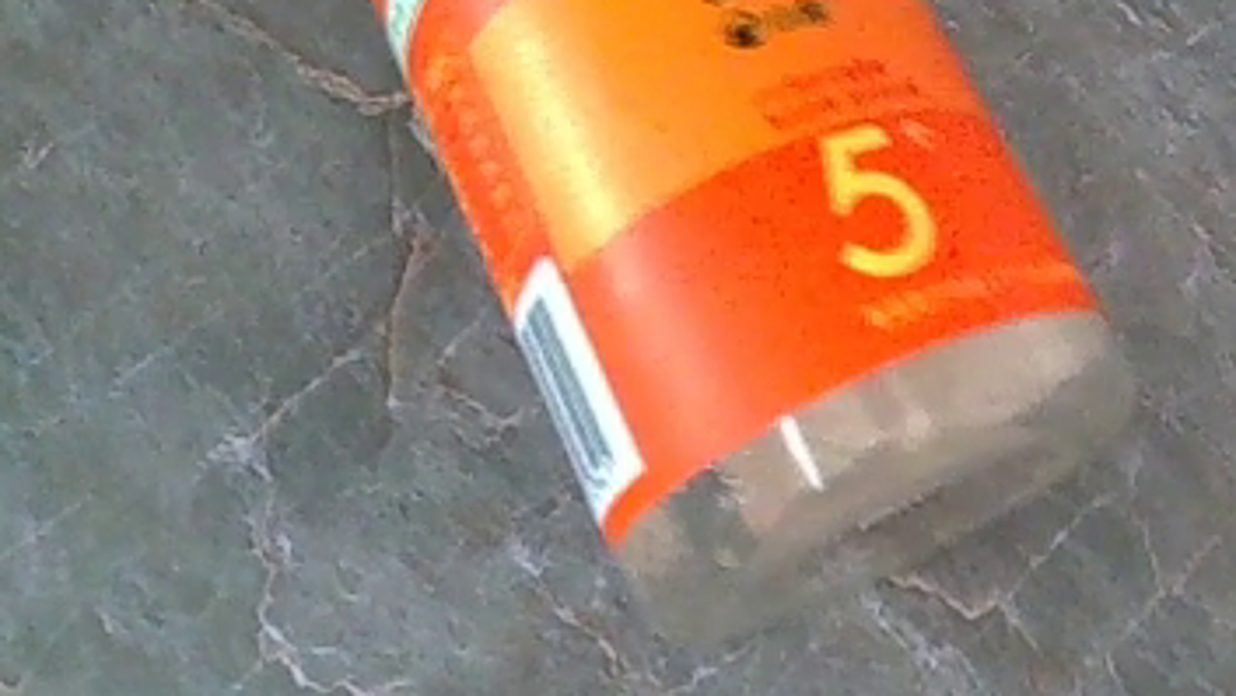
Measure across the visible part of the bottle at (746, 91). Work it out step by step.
True size ≈ 5.4 cm
Opposite edges: (478, 232), (921, 1)
Size in pixels = √((921 − 478)² + (232 − 1)²) = 500 px
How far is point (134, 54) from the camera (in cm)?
18.9
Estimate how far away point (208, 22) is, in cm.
19.1
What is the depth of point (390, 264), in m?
0.183
